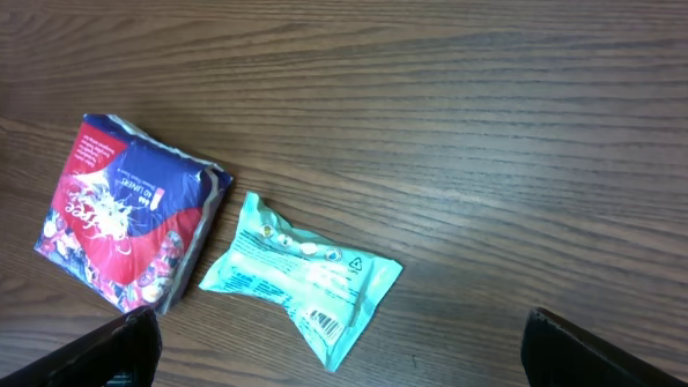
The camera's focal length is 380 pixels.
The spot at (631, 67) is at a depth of 24.5 centimetres.
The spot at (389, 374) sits 26.8 centimetres from the camera.
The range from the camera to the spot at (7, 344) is 37.3 centimetres.
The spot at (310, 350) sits 28.6 centimetres from the camera.
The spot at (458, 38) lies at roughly 27.8 centimetres from the camera.
